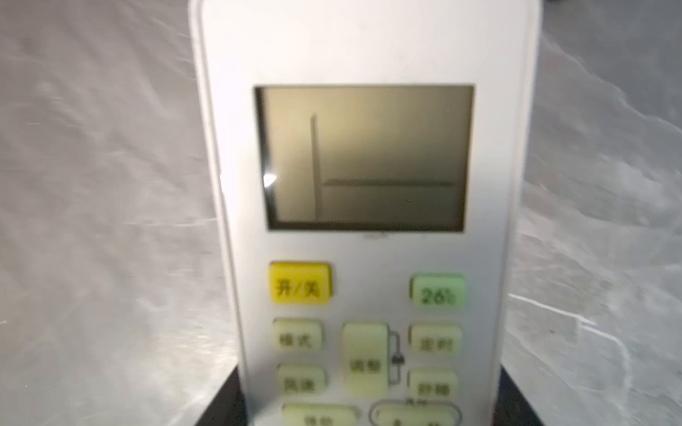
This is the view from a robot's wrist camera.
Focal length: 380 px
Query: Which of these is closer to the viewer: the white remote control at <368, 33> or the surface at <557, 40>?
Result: The white remote control at <368, 33> is closest.
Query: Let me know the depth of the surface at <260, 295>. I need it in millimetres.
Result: About 75 millimetres.
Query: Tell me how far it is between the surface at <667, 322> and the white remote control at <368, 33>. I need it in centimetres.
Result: It comes to 23 centimetres.
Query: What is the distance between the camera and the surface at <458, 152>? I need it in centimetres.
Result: The surface at <458, 152> sits about 6 centimetres away.
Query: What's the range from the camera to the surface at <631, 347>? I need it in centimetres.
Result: That's 20 centimetres.
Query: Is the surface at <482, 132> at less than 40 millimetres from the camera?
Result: No.
